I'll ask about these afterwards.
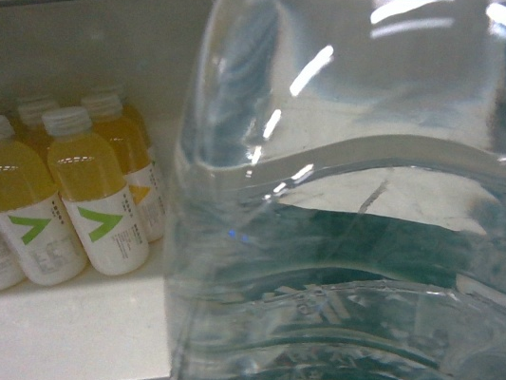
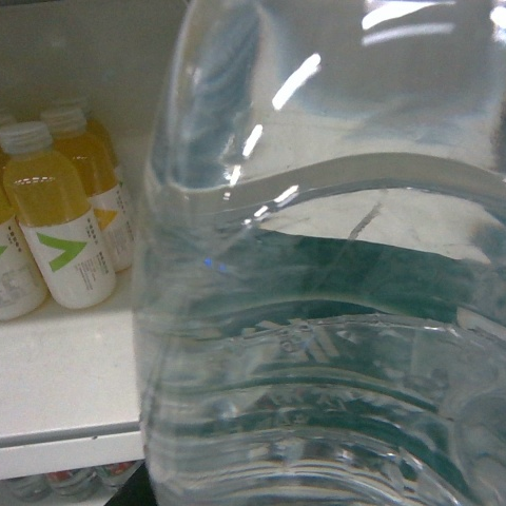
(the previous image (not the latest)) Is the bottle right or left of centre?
left
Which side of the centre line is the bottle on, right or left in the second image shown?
left
